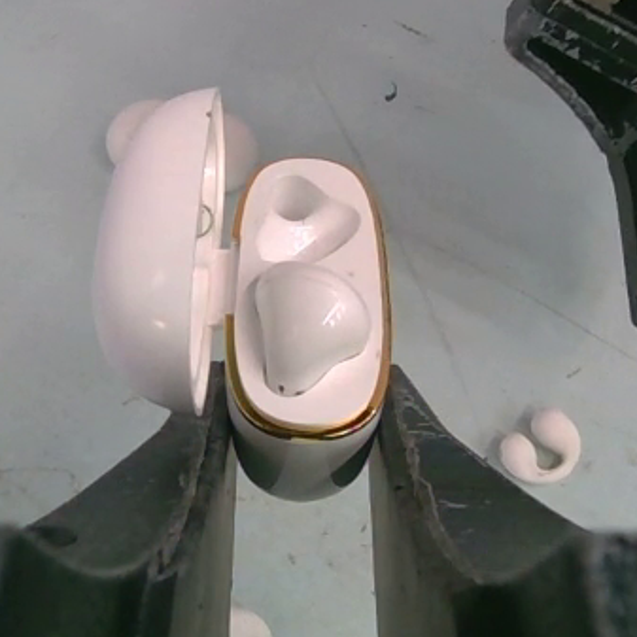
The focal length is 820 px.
Quick one: is the white stemmed earbud located at (307, 301) under 0.03 meters wide? Answer: Yep
Please report the distance between the lens and the charging case. [metres] Leave out the unit. Answer: 0.10
